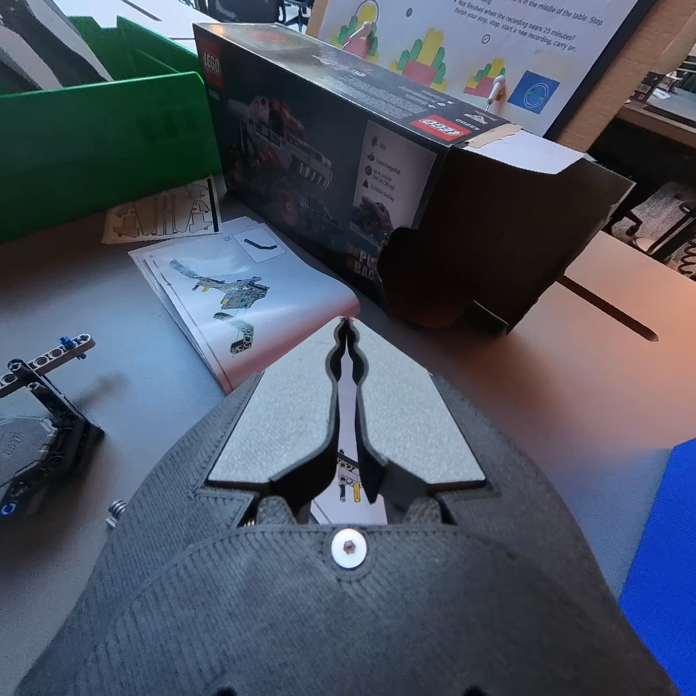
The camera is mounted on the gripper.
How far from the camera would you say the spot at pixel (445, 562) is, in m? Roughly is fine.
Roughly 0.05 metres.
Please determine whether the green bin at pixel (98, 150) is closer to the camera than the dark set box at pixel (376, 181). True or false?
False.
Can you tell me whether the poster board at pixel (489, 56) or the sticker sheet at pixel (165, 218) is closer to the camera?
The poster board is nearer the lens.
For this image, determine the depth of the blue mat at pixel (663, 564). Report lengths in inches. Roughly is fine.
Estimated at 7 inches.
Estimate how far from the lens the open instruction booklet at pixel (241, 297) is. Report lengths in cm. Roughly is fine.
Looks like 24 centimetres.
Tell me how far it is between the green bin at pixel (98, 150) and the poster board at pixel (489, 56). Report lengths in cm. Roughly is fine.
About 37 centimetres.
